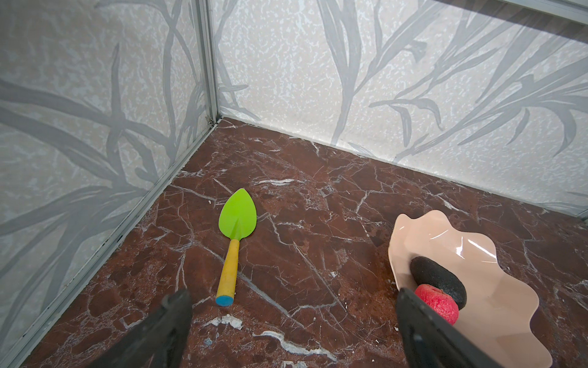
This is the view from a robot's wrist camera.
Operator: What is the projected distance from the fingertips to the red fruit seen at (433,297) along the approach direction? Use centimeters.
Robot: 13.8 cm.
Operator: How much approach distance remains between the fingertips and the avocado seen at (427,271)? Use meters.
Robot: 0.195 m.
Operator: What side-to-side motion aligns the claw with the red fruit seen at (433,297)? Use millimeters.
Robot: Right 211 mm.
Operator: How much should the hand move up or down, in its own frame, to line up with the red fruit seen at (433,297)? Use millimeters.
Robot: Down 189 mm.
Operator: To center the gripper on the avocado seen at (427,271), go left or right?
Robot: Right.
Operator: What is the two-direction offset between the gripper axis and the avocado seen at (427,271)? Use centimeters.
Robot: Right 24.0 cm, down 20.4 cm.
